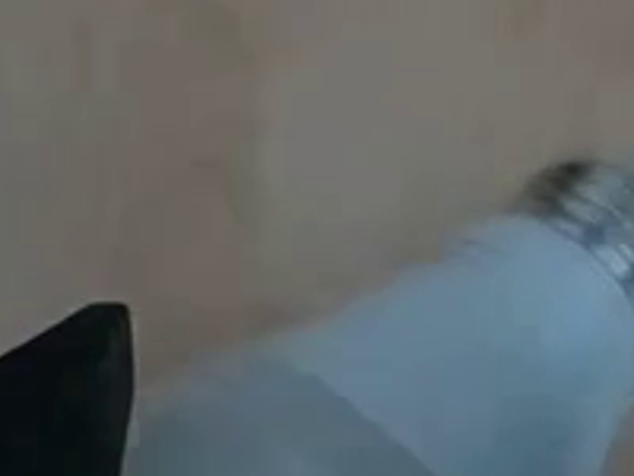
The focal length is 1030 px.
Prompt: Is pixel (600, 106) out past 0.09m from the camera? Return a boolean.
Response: true

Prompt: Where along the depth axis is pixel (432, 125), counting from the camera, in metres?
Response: 0.159m from the camera.

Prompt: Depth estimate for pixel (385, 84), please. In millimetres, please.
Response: I'd say 160mm.

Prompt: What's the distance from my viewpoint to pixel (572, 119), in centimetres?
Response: Looks like 16.2cm.

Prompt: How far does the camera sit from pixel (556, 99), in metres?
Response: Maybe 0.162m.

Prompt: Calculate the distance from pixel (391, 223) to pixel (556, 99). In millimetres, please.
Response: It's about 33mm.

